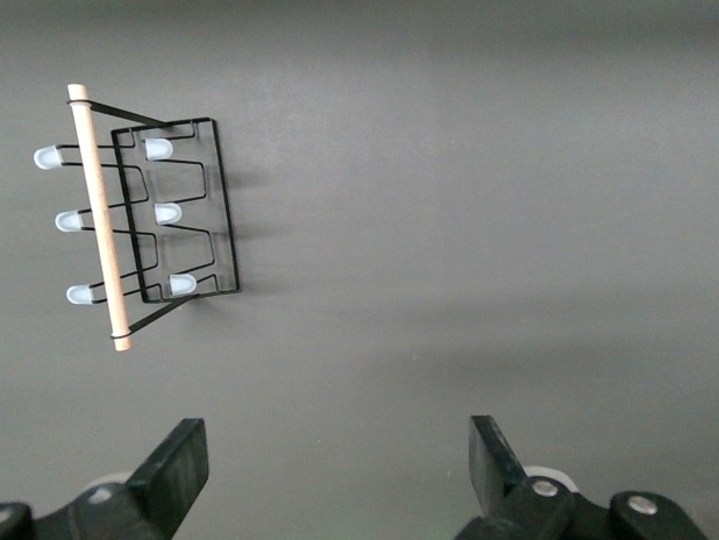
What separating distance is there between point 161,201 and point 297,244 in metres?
0.19

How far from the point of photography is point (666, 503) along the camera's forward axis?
0.10 m

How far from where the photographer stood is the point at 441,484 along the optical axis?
2.125 ft

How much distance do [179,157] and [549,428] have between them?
0.62m

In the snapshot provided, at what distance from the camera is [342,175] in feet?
1.91

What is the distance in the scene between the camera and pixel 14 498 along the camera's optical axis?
2.205 feet

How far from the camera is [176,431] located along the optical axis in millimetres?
141

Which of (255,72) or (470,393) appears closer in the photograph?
(255,72)

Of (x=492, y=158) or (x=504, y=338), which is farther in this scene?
(x=504, y=338)

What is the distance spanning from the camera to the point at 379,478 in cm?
64.9

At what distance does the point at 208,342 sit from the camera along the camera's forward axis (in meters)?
0.62

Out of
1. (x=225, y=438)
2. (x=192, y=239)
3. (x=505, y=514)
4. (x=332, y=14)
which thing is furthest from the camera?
(x=225, y=438)

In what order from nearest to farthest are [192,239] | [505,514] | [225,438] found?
[505,514] → [192,239] → [225,438]

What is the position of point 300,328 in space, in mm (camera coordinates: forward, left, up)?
(617, 80, -80)

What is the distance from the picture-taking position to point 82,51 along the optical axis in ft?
1.86

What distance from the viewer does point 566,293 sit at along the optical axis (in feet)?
1.96

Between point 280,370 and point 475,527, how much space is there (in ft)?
1.86

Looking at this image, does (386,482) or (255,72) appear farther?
(386,482)

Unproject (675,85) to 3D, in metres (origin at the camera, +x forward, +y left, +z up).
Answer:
(0.551, -0.392, 0.229)

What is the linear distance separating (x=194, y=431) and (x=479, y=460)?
9.0cm

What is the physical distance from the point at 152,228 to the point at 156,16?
26.1 centimetres

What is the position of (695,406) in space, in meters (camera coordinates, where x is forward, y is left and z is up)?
(0.616, -0.471, -0.192)

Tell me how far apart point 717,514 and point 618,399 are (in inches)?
9.38
